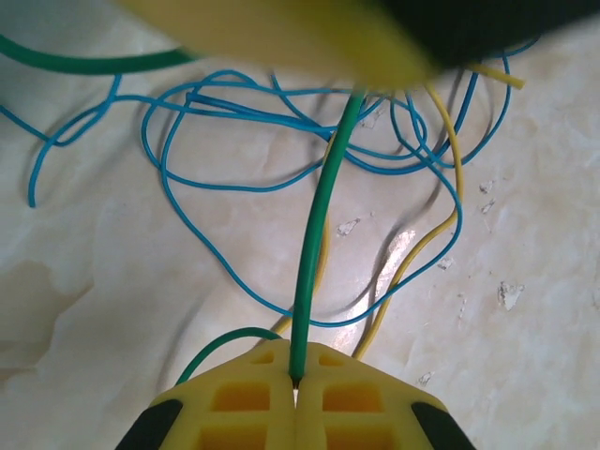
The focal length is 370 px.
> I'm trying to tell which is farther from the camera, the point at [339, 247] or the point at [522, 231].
point at [522, 231]
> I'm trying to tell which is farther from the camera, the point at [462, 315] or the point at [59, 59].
point at [462, 315]
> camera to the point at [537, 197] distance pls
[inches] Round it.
8
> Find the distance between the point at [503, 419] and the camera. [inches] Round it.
7
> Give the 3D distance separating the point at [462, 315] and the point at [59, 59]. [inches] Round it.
8
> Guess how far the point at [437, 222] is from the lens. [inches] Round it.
7
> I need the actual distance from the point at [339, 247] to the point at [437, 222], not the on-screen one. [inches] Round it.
2
